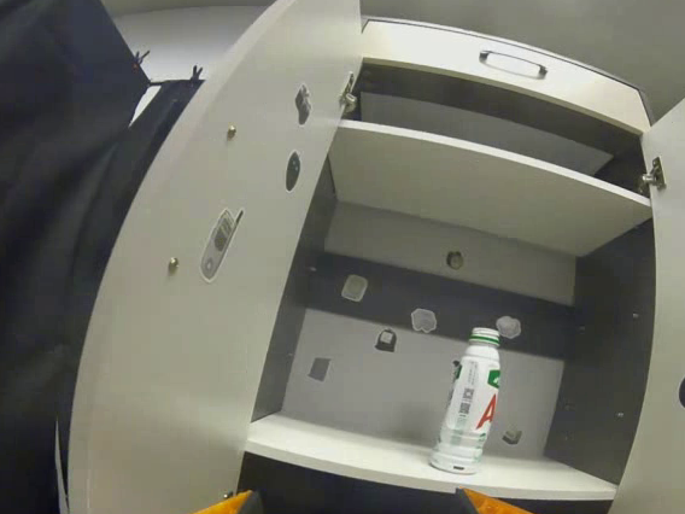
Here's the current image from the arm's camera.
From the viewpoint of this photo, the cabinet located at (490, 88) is 0.512 meters away.
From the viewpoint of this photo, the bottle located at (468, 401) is 0.401 meters away.
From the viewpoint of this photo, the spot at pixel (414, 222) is 0.717 meters away.
